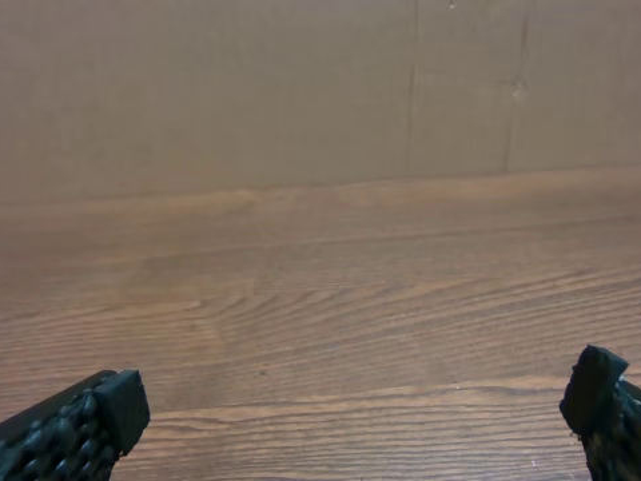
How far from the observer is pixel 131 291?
416mm

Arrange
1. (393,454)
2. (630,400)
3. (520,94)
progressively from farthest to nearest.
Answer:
(520,94)
(393,454)
(630,400)

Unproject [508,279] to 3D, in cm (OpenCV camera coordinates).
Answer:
(17.7, 3.7, 39.9)

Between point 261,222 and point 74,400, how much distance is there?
0.451m

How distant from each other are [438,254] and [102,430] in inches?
15.62

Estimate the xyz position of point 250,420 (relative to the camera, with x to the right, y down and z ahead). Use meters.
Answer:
(-0.046, 0.118, 0.285)

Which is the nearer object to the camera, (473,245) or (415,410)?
(415,410)

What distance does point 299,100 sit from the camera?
56.7 cm

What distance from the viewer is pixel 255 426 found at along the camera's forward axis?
0.281 meters

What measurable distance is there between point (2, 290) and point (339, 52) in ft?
1.480

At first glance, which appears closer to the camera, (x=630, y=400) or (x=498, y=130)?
(x=630, y=400)

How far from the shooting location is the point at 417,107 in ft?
1.898

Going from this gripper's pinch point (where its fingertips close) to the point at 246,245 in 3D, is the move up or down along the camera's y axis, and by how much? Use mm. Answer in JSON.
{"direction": "up", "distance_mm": 29}

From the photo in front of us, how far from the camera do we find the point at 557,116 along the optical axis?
23.27 inches

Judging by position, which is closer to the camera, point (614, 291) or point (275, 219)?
point (614, 291)

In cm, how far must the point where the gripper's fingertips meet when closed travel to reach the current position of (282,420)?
20.8

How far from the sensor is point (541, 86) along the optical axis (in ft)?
1.874

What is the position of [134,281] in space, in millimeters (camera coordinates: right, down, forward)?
(-181, 40, 431)

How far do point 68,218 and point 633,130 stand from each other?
2.578 feet

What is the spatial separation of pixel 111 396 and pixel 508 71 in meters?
0.613

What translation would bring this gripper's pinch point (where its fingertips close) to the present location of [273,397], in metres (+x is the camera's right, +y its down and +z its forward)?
(-0.036, 0.074, 0.205)

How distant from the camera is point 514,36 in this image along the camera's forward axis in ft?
1.779

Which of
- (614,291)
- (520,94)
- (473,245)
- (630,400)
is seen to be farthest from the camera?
(520,94)

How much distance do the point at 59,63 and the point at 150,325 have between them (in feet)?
1.208

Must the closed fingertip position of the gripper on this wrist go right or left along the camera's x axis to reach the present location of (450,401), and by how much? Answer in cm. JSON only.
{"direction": "right", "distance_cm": 8.4}

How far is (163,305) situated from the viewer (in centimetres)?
39.7

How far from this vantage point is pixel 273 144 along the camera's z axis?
59.2 cm
